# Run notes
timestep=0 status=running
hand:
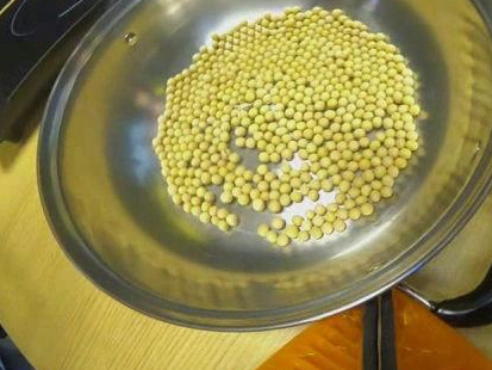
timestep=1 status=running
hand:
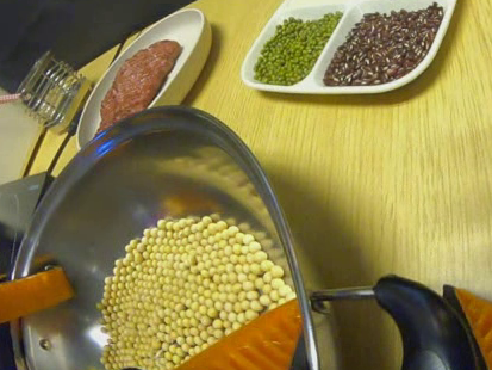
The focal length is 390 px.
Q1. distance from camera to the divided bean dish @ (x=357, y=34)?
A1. about 22.5 cm

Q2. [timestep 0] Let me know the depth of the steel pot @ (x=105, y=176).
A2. about 22.2 cm

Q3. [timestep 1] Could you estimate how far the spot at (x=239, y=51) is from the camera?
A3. about 33.8 cm

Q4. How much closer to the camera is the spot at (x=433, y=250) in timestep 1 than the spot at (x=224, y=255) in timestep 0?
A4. 4.1 cm

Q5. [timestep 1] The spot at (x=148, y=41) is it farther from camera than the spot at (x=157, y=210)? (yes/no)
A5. yes

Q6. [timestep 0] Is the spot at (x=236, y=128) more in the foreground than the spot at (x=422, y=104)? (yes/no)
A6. no

